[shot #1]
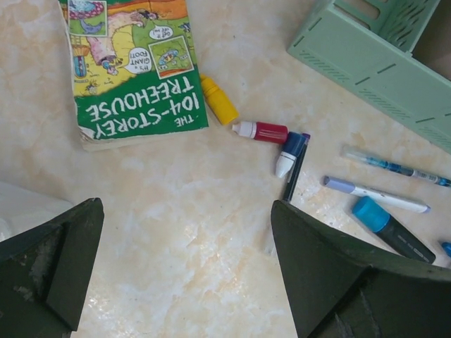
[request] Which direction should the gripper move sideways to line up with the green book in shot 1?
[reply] left
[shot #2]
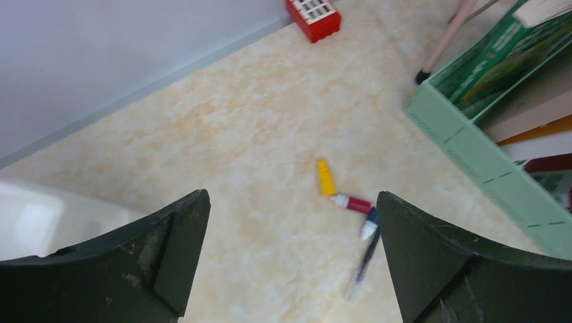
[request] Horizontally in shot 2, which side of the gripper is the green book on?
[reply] right
